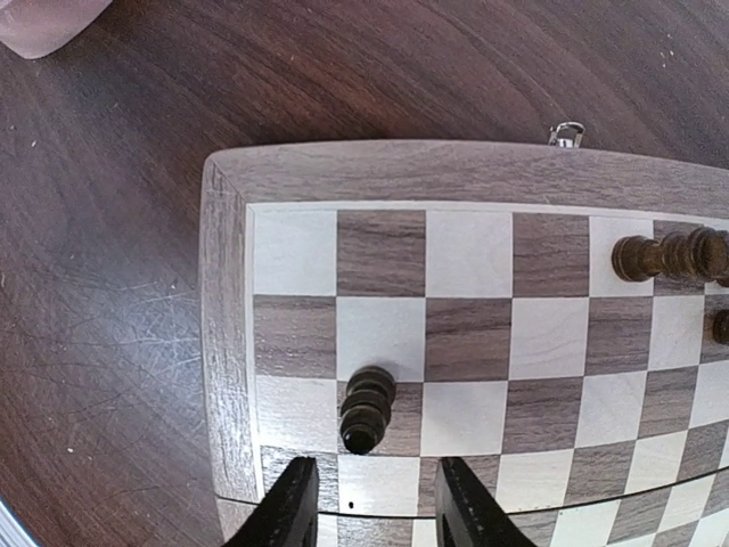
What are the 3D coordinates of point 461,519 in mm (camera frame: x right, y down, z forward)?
(19, 51, 66)

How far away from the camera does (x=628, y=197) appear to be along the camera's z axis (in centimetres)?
12.4

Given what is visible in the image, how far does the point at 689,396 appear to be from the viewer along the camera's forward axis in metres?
0.12

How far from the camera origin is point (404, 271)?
131mm

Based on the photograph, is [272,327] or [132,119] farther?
[132,119]

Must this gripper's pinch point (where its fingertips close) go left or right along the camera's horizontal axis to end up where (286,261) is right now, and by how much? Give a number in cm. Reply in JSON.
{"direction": "left", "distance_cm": 3.1}

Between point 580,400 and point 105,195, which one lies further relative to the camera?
point 105,195

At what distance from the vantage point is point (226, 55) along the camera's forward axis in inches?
6.34

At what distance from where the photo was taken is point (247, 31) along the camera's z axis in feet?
0.53

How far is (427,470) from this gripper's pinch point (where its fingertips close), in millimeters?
48

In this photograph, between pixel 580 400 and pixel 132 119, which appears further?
pixel 132 119

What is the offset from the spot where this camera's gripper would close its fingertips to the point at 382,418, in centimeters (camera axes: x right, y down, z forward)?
(0.2, -1.5, 0.6)

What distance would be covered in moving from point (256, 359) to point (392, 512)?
80mm

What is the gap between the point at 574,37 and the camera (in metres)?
0.15

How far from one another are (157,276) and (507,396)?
16.0 centimetres

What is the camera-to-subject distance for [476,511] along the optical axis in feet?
0.21

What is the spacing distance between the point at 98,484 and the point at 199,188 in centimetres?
19.3

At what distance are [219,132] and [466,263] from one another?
0.406 feet

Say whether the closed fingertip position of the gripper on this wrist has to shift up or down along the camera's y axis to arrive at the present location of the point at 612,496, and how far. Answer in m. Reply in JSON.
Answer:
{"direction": "down", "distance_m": 0.042}

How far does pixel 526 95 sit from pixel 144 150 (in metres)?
0.18

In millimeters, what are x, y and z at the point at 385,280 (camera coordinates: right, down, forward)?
(5, 4, 131)

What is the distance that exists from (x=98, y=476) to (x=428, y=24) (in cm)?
30.8

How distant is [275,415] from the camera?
13.5 centimetres

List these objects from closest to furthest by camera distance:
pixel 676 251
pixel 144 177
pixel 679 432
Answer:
pixel 676 251
pixel 679 432
pixel 144 177

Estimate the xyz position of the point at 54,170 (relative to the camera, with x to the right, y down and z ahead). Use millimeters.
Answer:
(-188, -60, 171)

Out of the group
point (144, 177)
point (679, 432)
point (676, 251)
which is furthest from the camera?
point (144, 177)

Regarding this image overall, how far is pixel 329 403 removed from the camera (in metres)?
0.13
